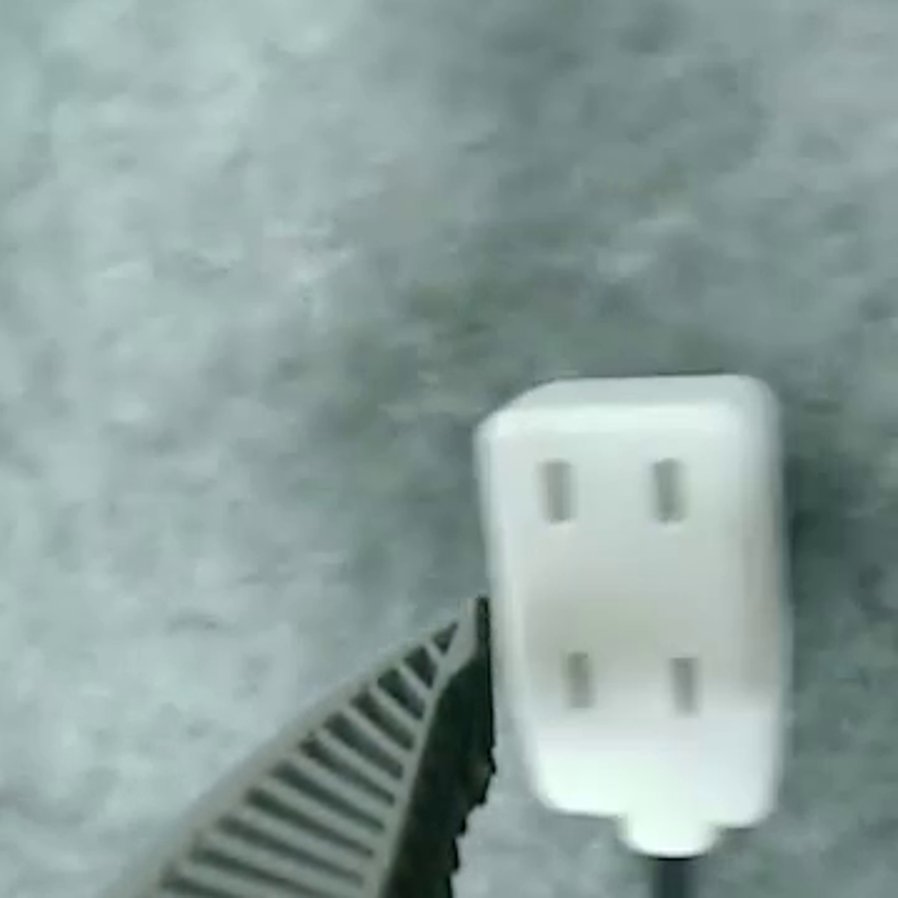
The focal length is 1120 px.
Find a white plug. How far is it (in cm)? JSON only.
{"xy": [631, 494], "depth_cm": 11.3}
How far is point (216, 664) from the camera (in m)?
0.16
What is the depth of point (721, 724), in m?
0.12
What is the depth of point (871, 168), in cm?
13.2
